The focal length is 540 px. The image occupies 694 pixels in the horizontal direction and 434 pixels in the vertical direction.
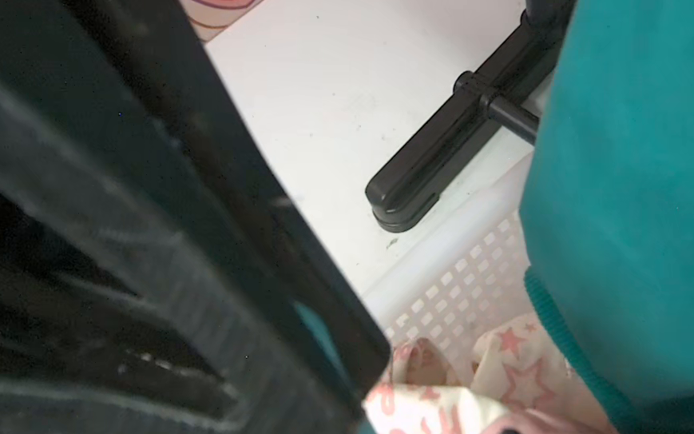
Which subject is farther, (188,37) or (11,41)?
(188,37)

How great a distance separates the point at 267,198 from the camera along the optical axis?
0.080m

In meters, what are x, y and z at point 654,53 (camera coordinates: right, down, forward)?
(0.053, -0.026, 0.086)

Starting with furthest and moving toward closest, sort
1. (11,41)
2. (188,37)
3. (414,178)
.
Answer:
(414,178)
(188,37)
(11,41)

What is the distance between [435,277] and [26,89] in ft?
0.830

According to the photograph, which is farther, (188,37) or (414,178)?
(414,178)

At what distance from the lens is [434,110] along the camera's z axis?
0.447m

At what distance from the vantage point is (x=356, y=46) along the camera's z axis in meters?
0.513

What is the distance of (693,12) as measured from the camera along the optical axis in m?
0.077

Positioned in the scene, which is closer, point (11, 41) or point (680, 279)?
point (11, 41)

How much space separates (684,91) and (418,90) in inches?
15.24

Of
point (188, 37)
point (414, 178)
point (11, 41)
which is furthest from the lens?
point (414, 178)

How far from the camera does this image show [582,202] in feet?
0.403

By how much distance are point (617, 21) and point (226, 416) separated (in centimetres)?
8.8

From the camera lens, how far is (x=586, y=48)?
0.331 ft

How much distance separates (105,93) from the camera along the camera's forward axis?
2.67 inches

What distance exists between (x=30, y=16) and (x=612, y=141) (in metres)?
0.100

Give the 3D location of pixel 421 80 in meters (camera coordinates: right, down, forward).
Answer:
(0.067, -0.115, 0.466)

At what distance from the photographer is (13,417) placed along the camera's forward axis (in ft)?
0.267

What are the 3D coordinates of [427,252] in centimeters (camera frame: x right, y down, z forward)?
(4.5, 1.7, 29.3)

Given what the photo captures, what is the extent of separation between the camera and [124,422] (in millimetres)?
78

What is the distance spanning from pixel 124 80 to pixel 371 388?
0.053 meters
